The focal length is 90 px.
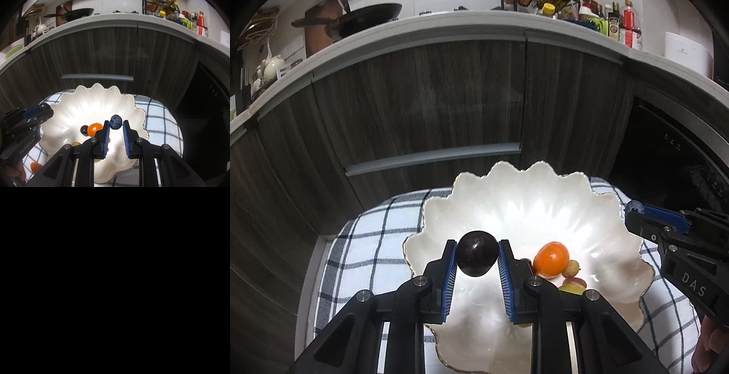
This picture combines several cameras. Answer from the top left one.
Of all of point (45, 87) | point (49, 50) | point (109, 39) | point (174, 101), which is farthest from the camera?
point (45, 87)

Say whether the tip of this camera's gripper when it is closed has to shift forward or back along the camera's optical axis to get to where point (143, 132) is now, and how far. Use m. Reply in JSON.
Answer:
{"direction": "forward", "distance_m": 0.047}

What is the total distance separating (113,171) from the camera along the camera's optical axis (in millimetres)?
126

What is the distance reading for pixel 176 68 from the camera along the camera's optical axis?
1.415 ft

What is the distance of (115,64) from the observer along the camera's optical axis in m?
0.503

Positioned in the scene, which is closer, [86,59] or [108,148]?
[108,148]

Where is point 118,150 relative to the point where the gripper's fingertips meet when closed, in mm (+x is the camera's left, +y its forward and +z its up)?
(-5, 63, -89)

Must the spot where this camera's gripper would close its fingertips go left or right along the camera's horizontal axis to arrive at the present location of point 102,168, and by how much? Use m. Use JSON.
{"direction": "left", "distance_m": 0.031}

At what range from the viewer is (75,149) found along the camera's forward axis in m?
0.067

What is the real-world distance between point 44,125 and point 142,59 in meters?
0.533

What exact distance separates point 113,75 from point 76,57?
0.902 ft

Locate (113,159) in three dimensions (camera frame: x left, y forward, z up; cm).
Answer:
(0.8, 17.3, -14.2)

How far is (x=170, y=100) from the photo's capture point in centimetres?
61.9

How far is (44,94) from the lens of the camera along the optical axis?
78.3 centimetres

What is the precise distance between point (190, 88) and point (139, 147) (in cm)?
59.9

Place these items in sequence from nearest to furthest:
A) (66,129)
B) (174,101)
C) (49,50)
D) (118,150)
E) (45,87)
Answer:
(118,150) → (66,129) → (49,50) → (174,101) → (45,87)

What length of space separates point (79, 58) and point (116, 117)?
1.750ft

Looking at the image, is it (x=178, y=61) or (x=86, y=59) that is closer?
(x=178, y=61)

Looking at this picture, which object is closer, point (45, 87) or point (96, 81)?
point (96, 81)

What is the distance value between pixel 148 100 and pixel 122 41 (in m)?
0.329

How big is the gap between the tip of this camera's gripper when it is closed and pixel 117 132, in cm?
11.8

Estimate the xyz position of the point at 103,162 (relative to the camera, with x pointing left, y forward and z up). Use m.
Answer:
(0.031, 0.171, -0.150)

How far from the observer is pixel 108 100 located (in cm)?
28.3

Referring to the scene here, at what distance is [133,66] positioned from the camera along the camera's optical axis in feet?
1.608

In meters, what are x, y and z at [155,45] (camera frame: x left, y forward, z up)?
(-0.208, 0.375, 0.284)

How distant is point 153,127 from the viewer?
9.41 inches

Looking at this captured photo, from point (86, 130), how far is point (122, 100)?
0.433 feet
